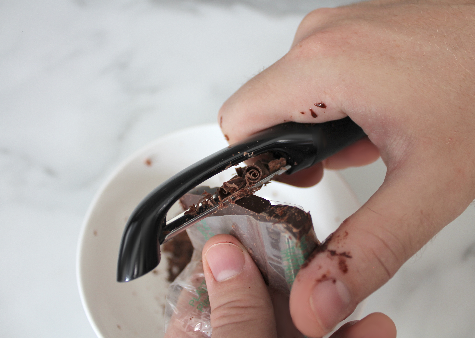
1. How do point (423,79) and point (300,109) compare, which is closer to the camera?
Point (423,79)
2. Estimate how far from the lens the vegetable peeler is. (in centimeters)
About 13.7 cm
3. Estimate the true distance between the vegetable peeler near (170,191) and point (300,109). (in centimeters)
About 6.3 cm
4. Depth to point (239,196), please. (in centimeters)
About 14.1 cm
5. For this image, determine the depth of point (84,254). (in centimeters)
About 17.8 cm
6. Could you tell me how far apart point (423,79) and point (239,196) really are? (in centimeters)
About 7.4 cm
